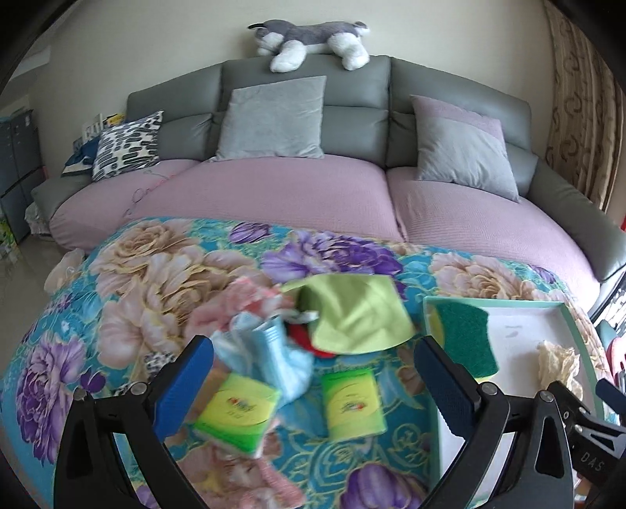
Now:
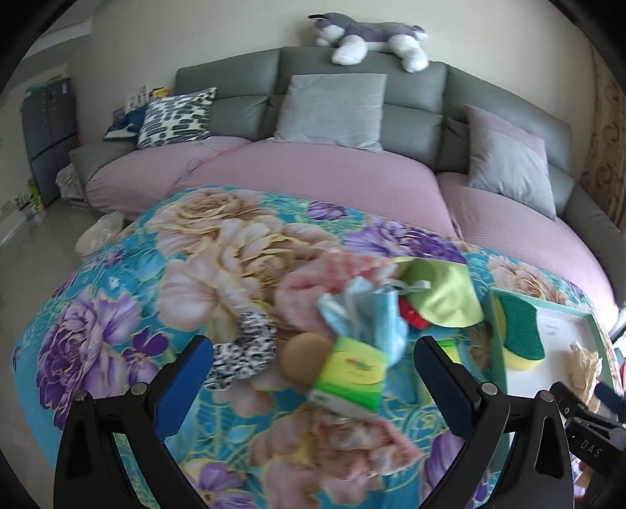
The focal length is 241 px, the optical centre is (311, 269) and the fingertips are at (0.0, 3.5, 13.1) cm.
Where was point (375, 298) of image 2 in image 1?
[255, 335]
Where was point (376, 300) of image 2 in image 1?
[257, 337]
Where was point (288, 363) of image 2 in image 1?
[198, 396]
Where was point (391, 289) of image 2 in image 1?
[276, 323]
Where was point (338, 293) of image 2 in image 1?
[227, 330]
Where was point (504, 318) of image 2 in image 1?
[442, 331]
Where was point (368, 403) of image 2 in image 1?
[242, 445]
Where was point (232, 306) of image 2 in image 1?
[153, 344]
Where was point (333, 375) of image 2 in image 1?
[212, 416]
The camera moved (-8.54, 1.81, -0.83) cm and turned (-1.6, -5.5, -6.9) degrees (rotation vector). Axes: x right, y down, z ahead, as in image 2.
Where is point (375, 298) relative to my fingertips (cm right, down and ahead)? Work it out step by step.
Match in image 1: (255, 335)
Lens distortion: small
Without the rotation = (255, 335) rotated by (1.6, 5.5, 6.9) degrees = (272, 321)
Shift in x = 272 - 375 = -103 px
Pixels from centre = 272 - 311 = -39 px
Depth = (focal length * move right - pixels from centre * move ahead) / shift = (241 * (-8.54) - (-39) * (-0.83)) / (-103) = (-2058.14 - 32.37) / (-103) = -2090.51 / (-103) = 20.3 cm
Right of the camera = (x - centre x) * depth / focal length = (375 - 311) * 20.3 / 241 = 5.4 cm
Down from the camera = (y - centre y) * depth / focal length = (298 - 269) * 20.3 / 241 = 2.4 cm
From the fingertips = (right, down, depth) - fingertips = (5.4, 2.4, 20.3) - (0.0, 3.5, 13.1) = (5.4, -1.1, 7.2) cm
Between the fingers? no
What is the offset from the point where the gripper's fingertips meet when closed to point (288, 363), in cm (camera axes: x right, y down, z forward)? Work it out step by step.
Match in image 1: (198, 396)
Lens distortion: too large to triangulate
Depth ≈ 20.1 cm
Right of the camera ≈ -2.0 cm
Down from the camera ≈ 8.3 cm
From the fingertips = (right, down, depth) - fingertips = (-2.0, 8.3, 20.1) - (0.0, 3.5, 13.1) = (-2.0, 4.8, 7.0) cm
Between the fingers? no
